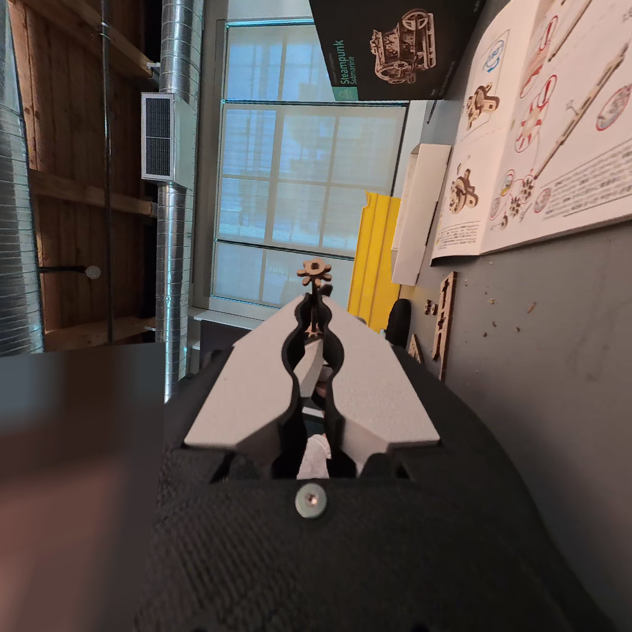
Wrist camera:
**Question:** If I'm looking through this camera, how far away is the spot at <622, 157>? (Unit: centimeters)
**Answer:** I'd say 7 centimetres.

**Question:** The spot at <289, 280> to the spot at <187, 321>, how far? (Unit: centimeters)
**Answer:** Looks like 130 centimetres.

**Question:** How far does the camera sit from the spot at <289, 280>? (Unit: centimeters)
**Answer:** 322 centimetres, roughly.

